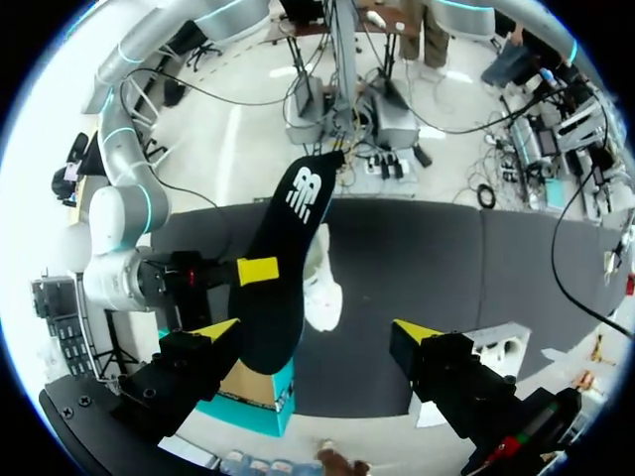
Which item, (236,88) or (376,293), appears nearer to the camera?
(376,293)

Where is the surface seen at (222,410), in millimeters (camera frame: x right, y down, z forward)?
(-317, 554, 476)

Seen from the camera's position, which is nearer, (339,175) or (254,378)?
(254,378)

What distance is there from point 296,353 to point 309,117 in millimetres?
1137

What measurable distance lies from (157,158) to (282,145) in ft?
4.90

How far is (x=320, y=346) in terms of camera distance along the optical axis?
54.6cm

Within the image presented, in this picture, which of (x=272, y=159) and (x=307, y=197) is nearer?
(x=307, y=197)

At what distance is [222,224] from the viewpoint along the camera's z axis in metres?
0.61

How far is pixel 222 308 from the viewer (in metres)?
0.60

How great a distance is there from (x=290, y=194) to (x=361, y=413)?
0.70 metres

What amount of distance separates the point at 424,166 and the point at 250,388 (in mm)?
1545

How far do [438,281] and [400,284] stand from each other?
0.11m

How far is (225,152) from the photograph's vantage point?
1.49 m

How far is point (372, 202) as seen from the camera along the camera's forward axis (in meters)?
0.55

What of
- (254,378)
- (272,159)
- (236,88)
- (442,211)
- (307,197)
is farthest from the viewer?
(236,88)

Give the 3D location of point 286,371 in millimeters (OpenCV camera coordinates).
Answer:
(-87, 347, 488)

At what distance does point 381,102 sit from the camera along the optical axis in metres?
0.98

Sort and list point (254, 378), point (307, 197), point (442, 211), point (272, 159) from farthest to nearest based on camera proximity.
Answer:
point (272, 159), point (254, 378), point (442, 211), point (307, 197)

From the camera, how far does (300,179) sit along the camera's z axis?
216 mm

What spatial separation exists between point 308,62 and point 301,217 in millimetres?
1990

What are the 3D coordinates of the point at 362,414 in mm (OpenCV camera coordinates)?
(146, 564, 510)

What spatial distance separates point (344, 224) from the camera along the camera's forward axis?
0.55m

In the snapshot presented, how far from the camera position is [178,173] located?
156.4 centimetres
